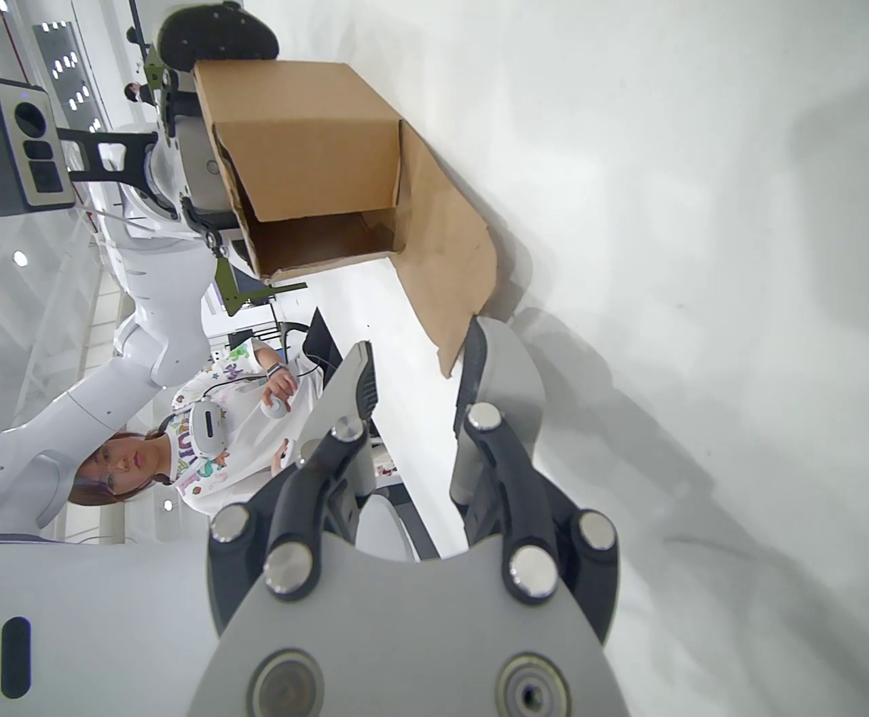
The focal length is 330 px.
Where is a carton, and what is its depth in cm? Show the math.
Position in the image: (330, 180)
Edges: (293, 277), (384, 101)
Size in the image = sqrt((384 - 293)**2 + (277 - 101)**2) = 198 px
Physical size ~ 9.3 cm
Distance from the camera = focal length * physical size / size in the image = 330 * 9.3 / 198 = 15.5 cm
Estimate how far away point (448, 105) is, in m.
0.113
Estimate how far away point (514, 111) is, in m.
0.088
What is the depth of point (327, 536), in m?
0.063
